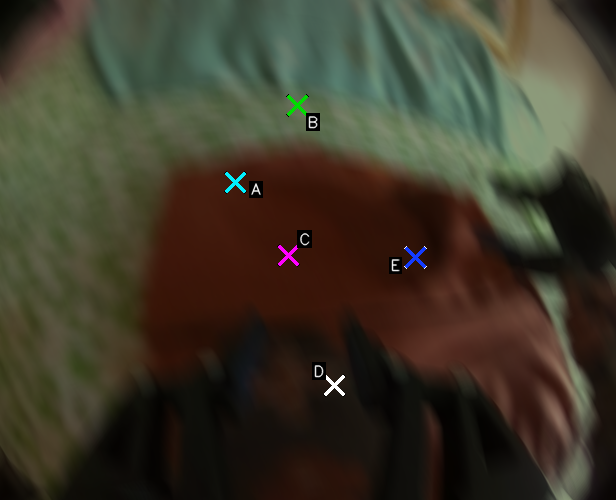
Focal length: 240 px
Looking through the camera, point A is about 9.7 inches away.
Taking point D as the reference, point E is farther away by 2.6 inches.
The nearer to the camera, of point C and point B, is point C.
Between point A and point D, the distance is 8.6 inches.
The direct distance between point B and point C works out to 12.5 inches.
